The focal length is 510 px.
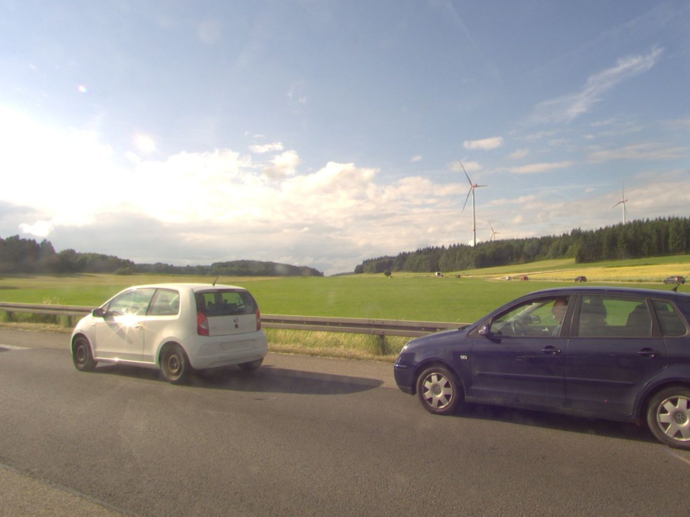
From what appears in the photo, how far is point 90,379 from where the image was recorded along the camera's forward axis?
27.1 ft

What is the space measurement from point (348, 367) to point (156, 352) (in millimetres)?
3123

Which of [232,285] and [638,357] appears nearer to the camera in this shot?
[638,357]

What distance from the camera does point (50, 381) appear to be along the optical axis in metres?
8.09

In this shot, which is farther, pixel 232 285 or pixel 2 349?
pixel 2 349

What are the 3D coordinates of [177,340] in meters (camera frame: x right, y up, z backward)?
(-2.43, -1.16, -7.78)

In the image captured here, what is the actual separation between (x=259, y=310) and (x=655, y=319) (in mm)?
6039

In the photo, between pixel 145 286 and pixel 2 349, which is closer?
pixel 145 286

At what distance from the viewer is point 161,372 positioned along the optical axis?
882cm

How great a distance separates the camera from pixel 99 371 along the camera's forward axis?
896 cm

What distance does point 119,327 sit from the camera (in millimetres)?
8617

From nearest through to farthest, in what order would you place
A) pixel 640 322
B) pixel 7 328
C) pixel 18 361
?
pixel 640 322 < pixel 18 361 < pixel 7 328

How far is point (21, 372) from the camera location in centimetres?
895

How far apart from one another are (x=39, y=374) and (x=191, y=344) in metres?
2.99

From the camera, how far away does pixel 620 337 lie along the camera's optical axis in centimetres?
533

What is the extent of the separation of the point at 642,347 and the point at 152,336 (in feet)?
22.2

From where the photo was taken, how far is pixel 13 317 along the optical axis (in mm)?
19948

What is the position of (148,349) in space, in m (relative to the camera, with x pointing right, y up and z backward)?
(-2.99, -1.36, -8.22)

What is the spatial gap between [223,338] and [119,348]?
192 cm

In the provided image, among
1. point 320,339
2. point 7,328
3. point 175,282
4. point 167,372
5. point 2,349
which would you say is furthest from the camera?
point 7,328

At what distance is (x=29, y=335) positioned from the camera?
1514 centimetres

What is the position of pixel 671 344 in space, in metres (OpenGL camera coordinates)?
(2.98, -0.76, -4.38)

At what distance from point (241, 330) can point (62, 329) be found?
10838mm
